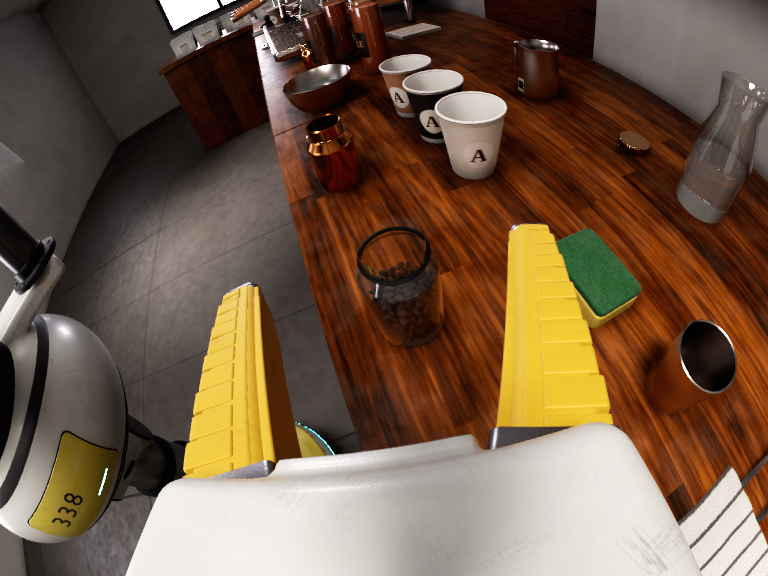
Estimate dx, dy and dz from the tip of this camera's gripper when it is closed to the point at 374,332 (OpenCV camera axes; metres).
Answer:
(-0.011, 0.050, 0.188)

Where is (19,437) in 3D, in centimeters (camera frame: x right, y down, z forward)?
(-38.0, 15.6, 19.7)

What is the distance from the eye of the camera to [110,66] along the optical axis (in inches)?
124.50

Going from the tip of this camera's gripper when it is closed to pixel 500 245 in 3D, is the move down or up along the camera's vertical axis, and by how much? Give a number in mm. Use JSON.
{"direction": "up", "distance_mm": 44}

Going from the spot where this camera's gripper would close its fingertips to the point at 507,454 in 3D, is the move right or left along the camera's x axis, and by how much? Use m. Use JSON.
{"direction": "right", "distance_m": 0.017}

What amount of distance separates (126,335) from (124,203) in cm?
177.0

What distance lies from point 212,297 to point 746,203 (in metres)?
2.011

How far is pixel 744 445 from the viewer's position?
0.189 metres

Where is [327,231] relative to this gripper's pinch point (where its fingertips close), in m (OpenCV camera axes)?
(-0.075, -0.070, 0.286)

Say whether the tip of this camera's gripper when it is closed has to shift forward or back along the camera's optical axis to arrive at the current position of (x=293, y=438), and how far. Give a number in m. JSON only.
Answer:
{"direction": "back", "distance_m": 0.071}

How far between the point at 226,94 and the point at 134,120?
9.873ft

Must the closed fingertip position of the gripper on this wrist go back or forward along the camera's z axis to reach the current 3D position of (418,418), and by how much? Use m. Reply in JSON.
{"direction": "forward", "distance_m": 0.129}

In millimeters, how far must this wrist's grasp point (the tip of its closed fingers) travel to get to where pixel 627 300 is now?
260

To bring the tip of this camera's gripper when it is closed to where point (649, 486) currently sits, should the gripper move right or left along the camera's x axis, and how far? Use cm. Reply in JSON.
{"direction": "right", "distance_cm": 3.4}

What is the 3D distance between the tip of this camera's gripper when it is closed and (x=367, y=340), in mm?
194

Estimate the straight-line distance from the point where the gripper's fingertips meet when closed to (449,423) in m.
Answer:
0.182

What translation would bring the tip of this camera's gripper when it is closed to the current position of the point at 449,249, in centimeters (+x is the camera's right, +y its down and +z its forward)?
(7.4, -4.0, 22.9)

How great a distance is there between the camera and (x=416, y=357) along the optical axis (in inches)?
13.04

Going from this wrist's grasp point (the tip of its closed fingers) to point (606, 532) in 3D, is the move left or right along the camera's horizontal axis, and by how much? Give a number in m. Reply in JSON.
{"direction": "right", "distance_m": 0.026}

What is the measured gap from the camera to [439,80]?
19.47 inches
